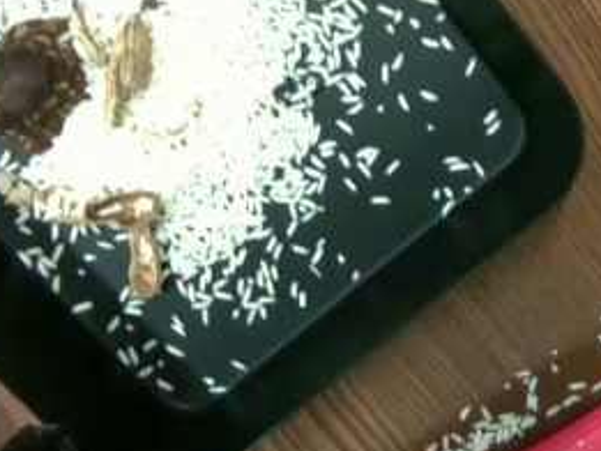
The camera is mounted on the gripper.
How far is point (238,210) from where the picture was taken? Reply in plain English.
Point (238,210) lies at roughly 26.7 centimetres from the camera.
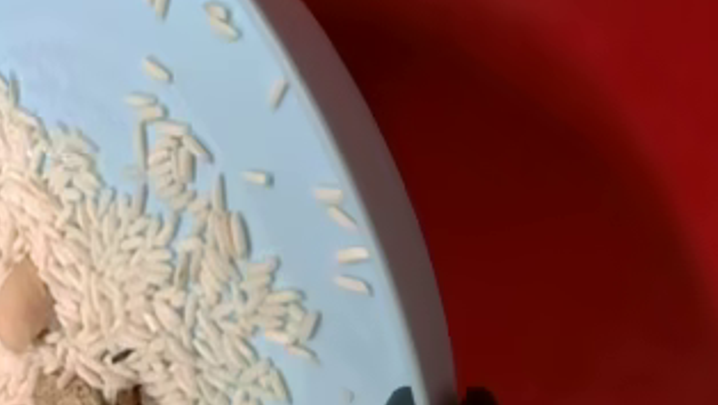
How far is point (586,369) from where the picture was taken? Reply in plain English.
Point (586,369) lies at roughly 15.4 centimetres from the camera.
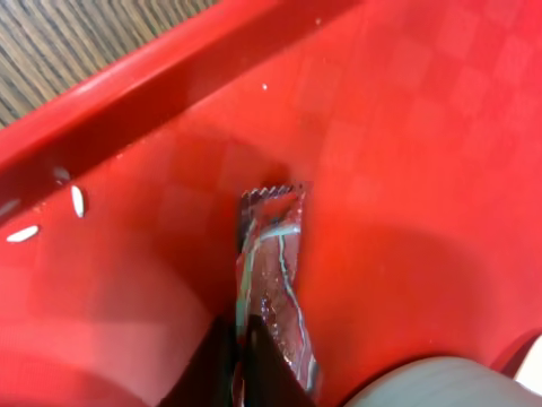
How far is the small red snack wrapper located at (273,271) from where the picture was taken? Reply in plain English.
The small red snack wrapper located at (273,271) lies at roughly 10.0 centimetres from the camera.
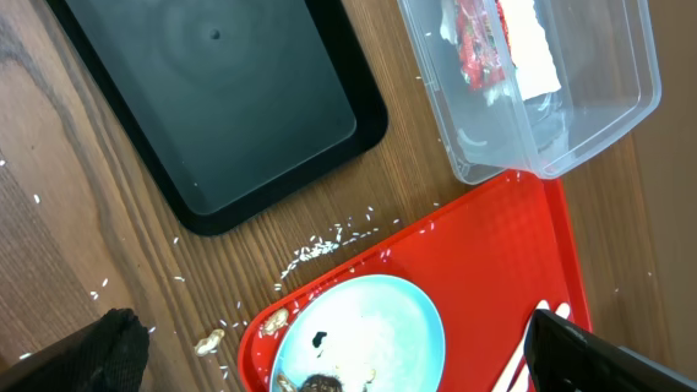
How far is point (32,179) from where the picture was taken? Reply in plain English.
Point (32,179) lies at roughly 26.7 centimetres from the camera.
